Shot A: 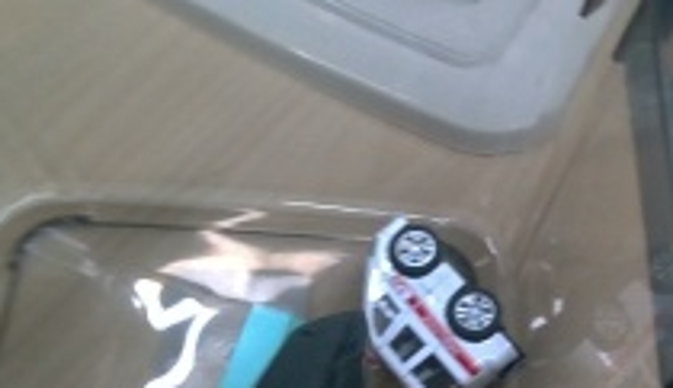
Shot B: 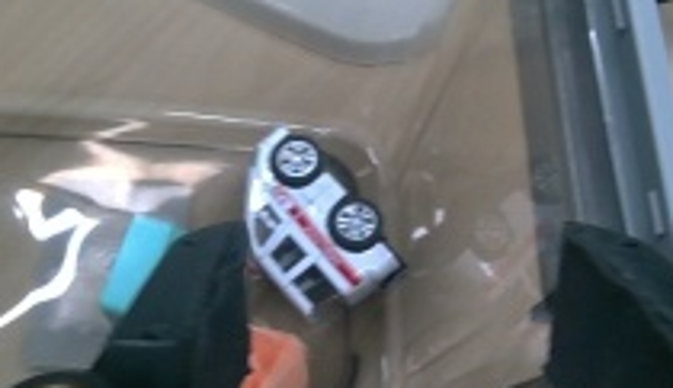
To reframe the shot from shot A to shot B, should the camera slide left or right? right
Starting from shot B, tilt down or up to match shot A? up
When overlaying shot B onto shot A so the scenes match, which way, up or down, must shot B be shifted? down
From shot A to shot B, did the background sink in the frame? no
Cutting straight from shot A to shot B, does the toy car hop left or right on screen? left
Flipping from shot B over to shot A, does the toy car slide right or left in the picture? right
